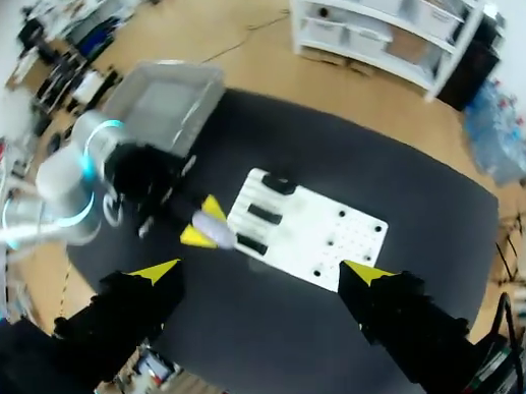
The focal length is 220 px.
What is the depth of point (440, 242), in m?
0.348
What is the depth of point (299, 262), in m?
0.374
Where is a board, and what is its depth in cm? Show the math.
Location: (313, 237)
Edge pixels: (287, 273), (320, 195)
Apparent size = √((320 - 287)² + (273 - 195)²) = 85 px
Actual size ≈ 16.1 cm
Distance from the camera = focal length × actual size / apparent size = 220 × 16.1 / 85 = 41.7 cm
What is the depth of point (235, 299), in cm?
37.1
